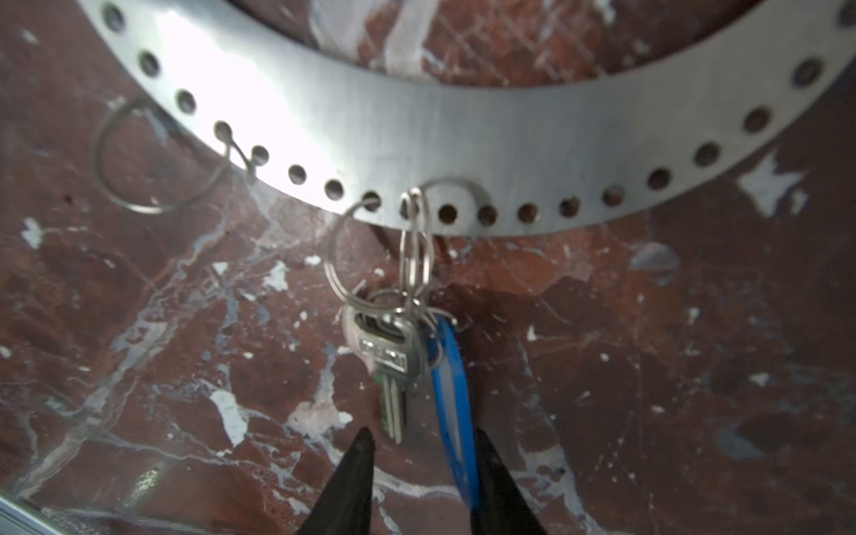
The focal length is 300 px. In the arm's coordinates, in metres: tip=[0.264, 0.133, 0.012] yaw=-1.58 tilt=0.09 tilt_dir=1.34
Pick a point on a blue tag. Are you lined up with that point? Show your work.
Blue tag: at (451, 407)
Going straight down, the gripper lands at: (415, 425)
Offset right in the picture: about 0.011 m
Offset up in the picture: about 0.018 m
Picture right, in the arm's axes = (cos(yaw), sin(yaw)) = (cos(-1.58), sin(-1.58)) = (-0.009, -1.000)
Picture up, in the arm's axes = (-sin(yaw), cos(yaw)) = (1.000, -0.009)
Move = offset right * picture right + offset up * picture up = 0.011 * (-0.009, -1.000) + 0.018 * (1.000, -0.009) = (0.018, -0.011) m
New position = tip + move = (0.264, 0.133) + (0.018, -0.011) = (0.282, 0.122) m
Length of the move = sqrt(0.018^2 + (-0.011)^2) = 0.021 m
Lined up (within 0.02 m)? 0.021 >= 0.02, so no
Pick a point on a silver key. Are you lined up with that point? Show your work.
Silver key: at (391, 365)
Going straight down, the gripper lands at: (415, 425)
Offset right in the picture: about -0.005 m
Offset up in the picture: about 0.030 m
Picture right, in the arm's axes = (cos(yaw), sin(yaw)) = (cos(-1.58), sin(-1.58)) = (-0.009, -1.000)
Picture up, in the arm's axes = (-sin(yaw), cos(yaw)) = (1.000, -0.009)
Move = offset right * picture right + offset up * picture up = -0.005 * (-0.009, -1.000) + 0.030 * (1.000, -0.009) = (0.030, 0.005) m
New position = tip + move = (0.264, 0.133) + (0.030, 0.005) = (0.294, 0.138) m
Length of the move = sqrt(0.030^2 + 0.005^2) = 0.030 m
Lined up (within 0.02 m)? 0.030 >= 0.02, so no
